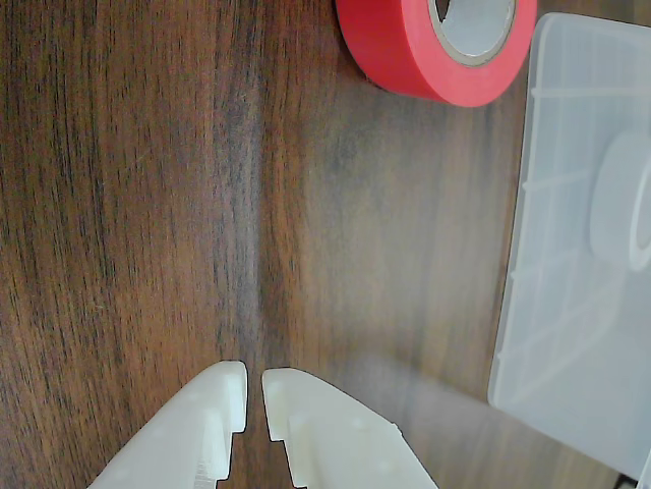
(1) I'd like the distance from the camera to the spot at pixel [140, 405].
Solution: It's 5.0 inches away.
(2) Calculate the distance from the spot at pixel [84, 286] to the spot at pixel [95, 383].
Solution: My estimate is 1.9 inches.
(3) In this photo, does the spot at pixel [84, 286] lie less than 2.3 inches from the point the shot was taken from?
Solution: No
